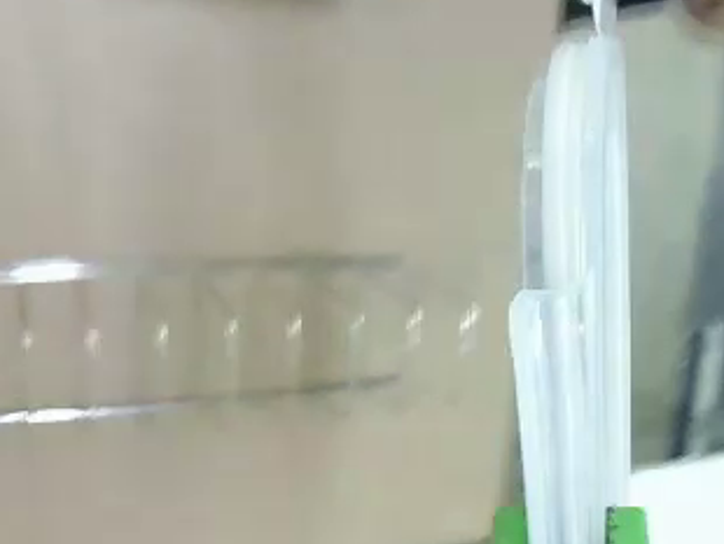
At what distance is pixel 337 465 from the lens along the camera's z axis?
1.963 ft

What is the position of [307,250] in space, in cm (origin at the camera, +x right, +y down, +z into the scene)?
(-3.7, -1.4, 56.4)

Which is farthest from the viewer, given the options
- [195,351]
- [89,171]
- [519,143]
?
[519,143]

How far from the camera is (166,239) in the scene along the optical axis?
1.723 feet

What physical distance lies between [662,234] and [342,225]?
145.7 centimetres

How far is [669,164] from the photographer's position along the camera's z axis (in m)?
1.83

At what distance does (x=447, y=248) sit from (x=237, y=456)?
20.9 cm

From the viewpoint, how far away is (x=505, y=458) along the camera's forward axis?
26.06 inches

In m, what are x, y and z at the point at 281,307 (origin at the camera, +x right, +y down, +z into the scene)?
(-0.054, 0.023, 0.563)

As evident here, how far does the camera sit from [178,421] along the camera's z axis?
0.55 meters

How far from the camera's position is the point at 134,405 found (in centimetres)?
53.3

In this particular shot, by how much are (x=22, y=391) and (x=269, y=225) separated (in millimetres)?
192

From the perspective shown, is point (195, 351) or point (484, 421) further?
point (484, 421)

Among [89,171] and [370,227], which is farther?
[370,227]

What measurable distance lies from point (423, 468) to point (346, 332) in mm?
129

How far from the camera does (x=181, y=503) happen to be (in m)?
0.56

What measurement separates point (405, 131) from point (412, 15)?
81mm

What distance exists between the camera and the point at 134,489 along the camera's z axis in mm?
539

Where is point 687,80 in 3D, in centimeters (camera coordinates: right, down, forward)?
(74.1, -45.3, 181.8)

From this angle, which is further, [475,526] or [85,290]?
[475,526]

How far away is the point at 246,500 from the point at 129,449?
0.09 meters

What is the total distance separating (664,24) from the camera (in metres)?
1.76

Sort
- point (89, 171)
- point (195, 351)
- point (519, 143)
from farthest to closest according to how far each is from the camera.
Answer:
point (519, 143), point (195, 351), point (89, 171)
